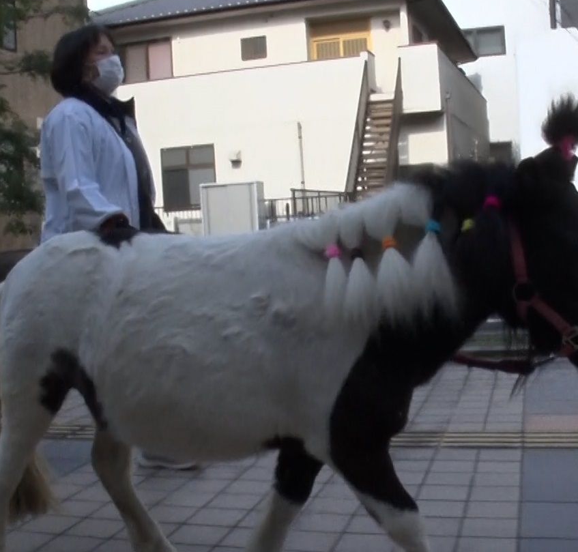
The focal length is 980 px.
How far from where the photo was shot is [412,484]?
198 inches

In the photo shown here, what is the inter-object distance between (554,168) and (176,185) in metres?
21.6

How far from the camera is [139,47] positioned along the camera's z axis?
25964mm

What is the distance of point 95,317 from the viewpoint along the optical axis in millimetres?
3256

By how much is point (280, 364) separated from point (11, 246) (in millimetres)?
24891

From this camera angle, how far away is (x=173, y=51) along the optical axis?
25505mm

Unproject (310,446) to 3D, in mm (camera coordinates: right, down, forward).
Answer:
(67, 522, 2997)

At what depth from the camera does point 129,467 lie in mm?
3880

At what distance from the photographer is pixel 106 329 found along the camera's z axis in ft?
10.5

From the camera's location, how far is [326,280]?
289cm

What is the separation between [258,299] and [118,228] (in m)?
0.76

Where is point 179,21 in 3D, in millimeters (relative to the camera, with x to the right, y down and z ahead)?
(-2786, -6460, 25021)

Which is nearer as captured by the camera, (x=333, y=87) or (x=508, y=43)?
(x=333, y=87)

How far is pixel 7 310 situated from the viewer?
11.4 feet

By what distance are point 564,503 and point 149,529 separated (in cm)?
197

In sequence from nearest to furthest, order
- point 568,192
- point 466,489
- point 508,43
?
point 568,192
point 466,489
point 508,43

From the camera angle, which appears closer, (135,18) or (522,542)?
(522,542)

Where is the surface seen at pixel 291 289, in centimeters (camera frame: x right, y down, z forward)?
(1, 4, 297)

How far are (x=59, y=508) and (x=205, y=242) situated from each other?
152cm

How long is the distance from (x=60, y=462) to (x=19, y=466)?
235cm

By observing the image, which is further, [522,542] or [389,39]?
[389,39]

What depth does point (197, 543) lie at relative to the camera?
4.25 m

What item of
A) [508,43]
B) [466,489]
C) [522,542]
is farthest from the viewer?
[508,43]
